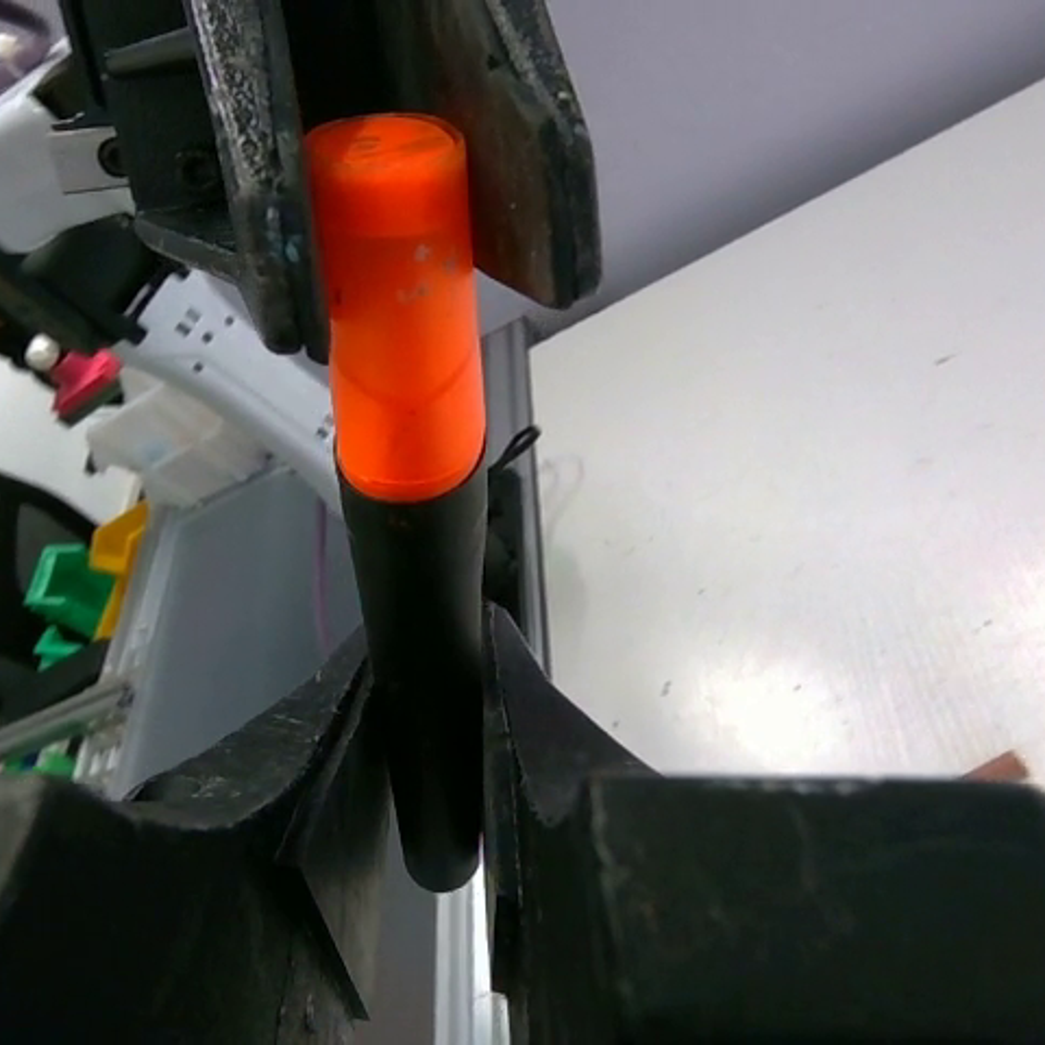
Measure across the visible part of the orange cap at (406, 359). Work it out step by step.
Real size ≈ 3.5 cm
Endpoints: (383, 115), (420, 499)
Size in the image = √((420 − 383)² + (499 − 115)²) = 386 px
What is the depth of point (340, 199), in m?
0.069
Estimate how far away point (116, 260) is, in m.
0.462
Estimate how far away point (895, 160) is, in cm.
67.7
